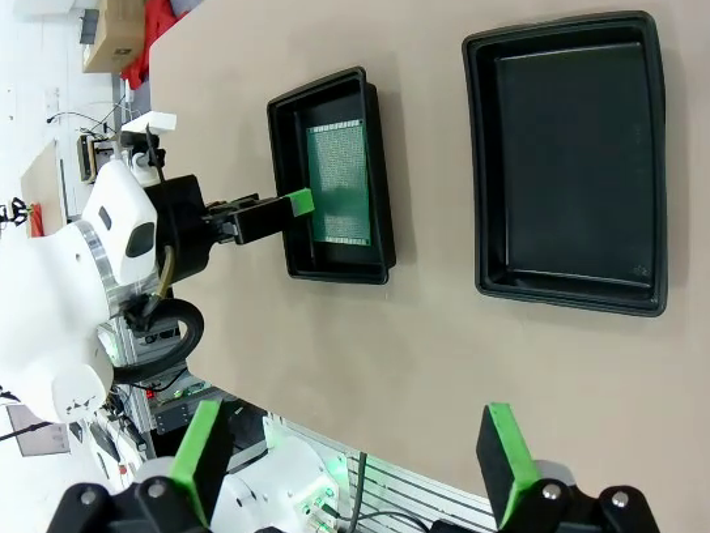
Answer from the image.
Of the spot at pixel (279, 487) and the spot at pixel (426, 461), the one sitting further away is the spot at pixel (279, 487).
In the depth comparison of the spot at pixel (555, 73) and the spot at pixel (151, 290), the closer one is the spot at pixel (555, 73).
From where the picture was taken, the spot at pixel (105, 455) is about 198 cm away.
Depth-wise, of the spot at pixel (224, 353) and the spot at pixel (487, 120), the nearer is the spot at pixel (487, 120).
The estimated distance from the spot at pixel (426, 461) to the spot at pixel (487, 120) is 33 cm.
